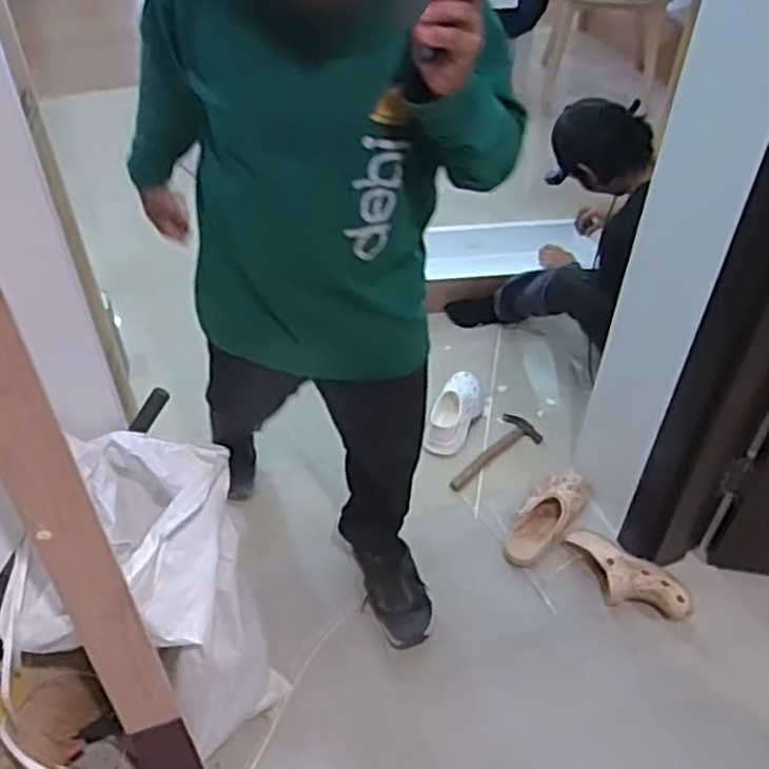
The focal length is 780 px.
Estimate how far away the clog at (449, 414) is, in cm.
196.3
